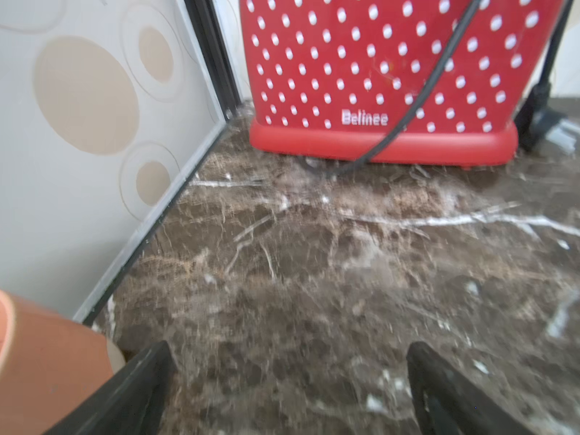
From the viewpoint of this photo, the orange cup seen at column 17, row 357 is 10.6 centimetres away.
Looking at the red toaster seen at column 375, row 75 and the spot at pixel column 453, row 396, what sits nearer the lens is the spot at pixel column 453, row 396.
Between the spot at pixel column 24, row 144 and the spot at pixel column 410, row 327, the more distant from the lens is the spot at pixel column 24, row 144.
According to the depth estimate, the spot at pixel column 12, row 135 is 19.2 centimetres from the camera.
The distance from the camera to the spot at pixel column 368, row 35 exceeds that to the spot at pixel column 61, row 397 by 7.6 centimetres.
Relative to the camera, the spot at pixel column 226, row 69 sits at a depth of 41.6 centimetres.
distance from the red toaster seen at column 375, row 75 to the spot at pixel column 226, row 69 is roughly 30.0 centimetres
